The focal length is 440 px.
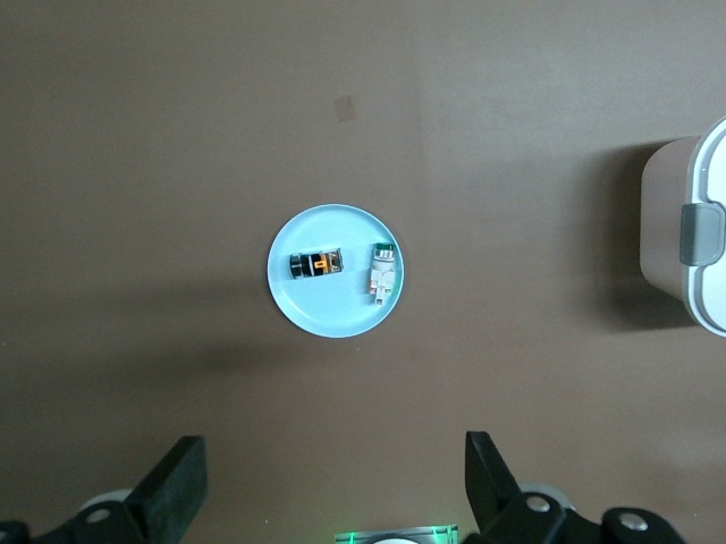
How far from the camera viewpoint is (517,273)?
60.9cm

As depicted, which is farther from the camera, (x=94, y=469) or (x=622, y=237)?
(x=94, y=469)

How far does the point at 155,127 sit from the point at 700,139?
0.635m

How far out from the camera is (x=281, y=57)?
559 mm

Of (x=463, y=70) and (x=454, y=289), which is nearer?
(x=463, y=70)

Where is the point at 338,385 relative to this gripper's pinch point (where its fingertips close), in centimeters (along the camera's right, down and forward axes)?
(-3.1, 9.9, 48.4)

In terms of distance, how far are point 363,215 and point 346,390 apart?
0.258 metres

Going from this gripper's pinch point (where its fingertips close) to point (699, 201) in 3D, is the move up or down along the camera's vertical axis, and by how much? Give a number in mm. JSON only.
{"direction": "up", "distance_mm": 139}

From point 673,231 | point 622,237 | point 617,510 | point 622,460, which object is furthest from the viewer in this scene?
point 622,460

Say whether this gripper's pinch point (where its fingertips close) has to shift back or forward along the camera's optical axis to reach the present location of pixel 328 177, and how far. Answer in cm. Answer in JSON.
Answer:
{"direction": "forward", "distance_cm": 42.4}

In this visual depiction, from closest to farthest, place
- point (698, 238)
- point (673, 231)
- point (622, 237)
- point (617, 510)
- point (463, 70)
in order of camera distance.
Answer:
point (617, 510) < point (698, 238) < point (673, 231) < point (463, 70) < point (622, 237)

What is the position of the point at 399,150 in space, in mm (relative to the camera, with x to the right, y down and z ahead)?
(44, -167, 579)

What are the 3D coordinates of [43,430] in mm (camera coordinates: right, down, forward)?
(-500, 237, 674)

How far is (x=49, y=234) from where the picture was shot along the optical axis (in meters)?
0.612

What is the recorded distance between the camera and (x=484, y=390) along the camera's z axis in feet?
2.114

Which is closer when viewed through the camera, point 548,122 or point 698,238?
point 698,238

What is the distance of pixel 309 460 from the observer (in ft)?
2.214

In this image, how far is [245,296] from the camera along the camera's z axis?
0.624 metres

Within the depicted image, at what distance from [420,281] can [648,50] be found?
1.342 feet

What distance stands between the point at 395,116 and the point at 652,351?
494mm

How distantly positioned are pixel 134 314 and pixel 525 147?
23.32 inches

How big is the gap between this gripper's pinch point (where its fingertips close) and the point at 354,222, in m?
0.454

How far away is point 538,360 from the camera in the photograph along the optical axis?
634 mm

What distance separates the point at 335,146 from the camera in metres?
0.580

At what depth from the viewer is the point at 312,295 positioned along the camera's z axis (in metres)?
0.619

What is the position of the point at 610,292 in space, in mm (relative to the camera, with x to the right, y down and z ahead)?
(341, 23, 611)

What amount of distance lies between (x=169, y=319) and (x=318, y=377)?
0.759 feet
